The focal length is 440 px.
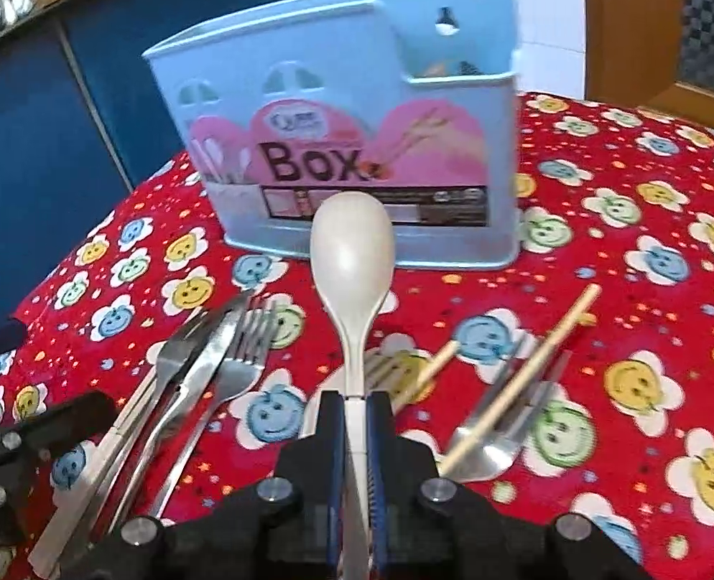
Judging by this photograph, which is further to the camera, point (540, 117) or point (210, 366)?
point (540, 117)

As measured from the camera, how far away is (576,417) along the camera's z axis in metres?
0.160

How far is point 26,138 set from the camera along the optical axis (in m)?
0.472

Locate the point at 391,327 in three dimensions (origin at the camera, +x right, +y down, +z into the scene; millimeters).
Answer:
(17, 18, 214)

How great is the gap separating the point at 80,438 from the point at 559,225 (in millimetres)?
266

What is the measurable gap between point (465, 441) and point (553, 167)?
0.224m

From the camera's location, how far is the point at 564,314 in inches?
7.76

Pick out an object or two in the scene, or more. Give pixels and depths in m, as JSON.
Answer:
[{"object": "utensil box", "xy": [350, 133], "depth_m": 0.190}, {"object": "spoon", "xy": [354, 270], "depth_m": 0.128}, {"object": "table", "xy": [710, 241], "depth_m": 0.206}]

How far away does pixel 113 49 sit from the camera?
51.1cm

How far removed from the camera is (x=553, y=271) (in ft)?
0.715

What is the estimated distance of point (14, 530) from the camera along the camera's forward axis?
0.280 ft

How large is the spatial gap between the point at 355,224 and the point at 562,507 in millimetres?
126

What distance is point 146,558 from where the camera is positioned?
0.184 ft

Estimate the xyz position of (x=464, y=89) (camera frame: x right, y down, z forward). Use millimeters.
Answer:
(44, -82, 164)

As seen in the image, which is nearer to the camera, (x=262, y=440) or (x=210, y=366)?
(x=262, y=440)

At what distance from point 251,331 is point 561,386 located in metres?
0.155

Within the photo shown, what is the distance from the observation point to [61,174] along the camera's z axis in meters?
0.538

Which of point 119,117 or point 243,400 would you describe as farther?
point 119,117
